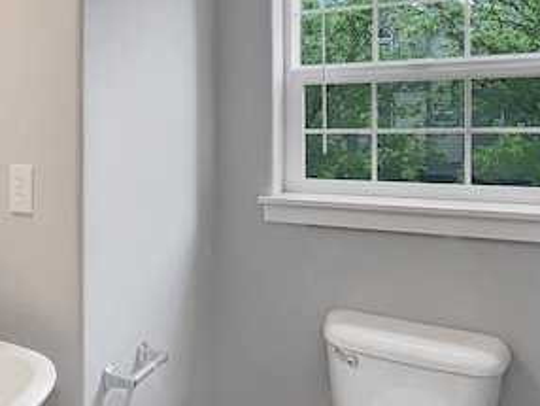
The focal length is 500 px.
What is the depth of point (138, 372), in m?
1.269
